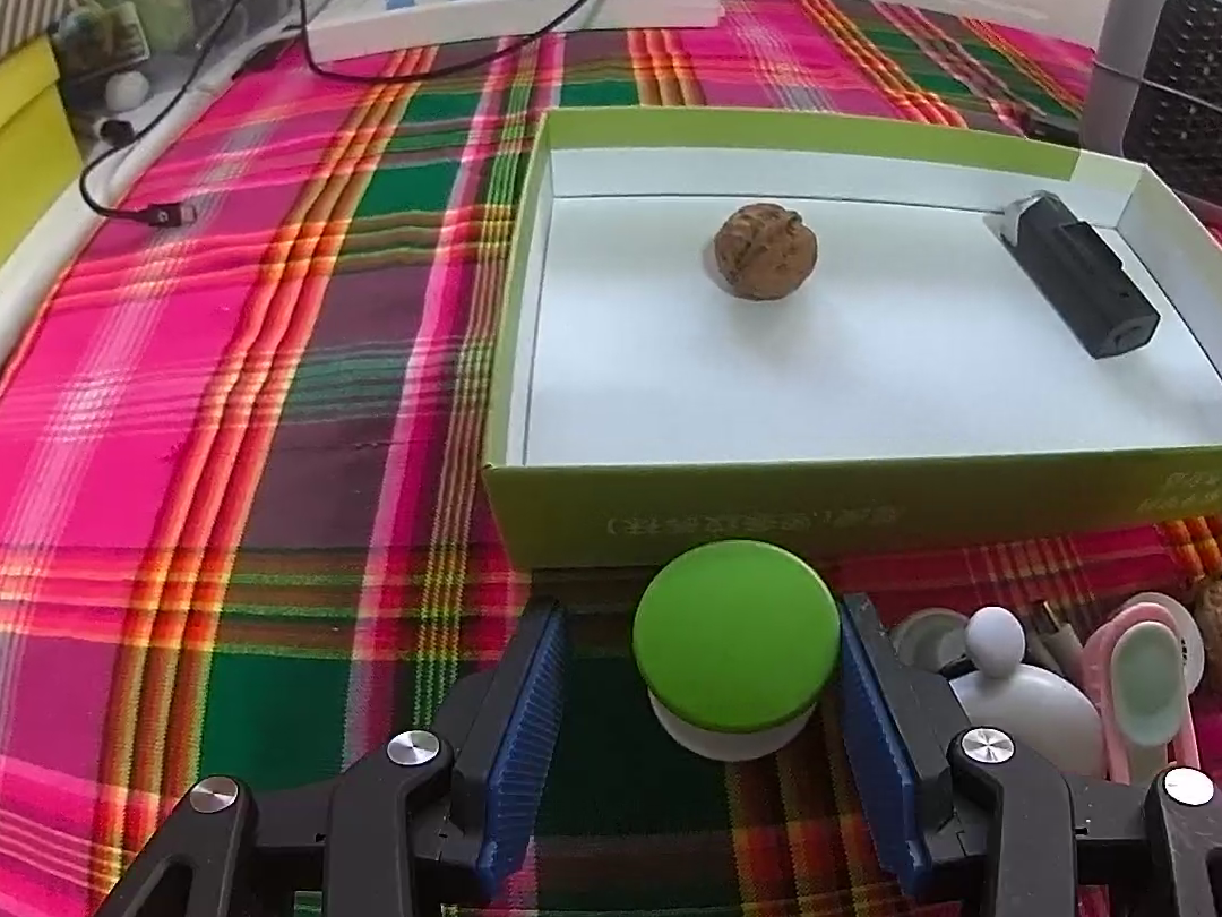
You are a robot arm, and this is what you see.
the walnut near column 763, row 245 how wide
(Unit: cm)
2.9
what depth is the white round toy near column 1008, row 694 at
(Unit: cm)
10.5
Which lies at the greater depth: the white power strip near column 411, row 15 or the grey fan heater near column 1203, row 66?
white power strip
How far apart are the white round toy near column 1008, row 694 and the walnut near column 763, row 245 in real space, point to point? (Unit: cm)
13.1
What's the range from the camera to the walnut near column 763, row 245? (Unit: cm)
18.6
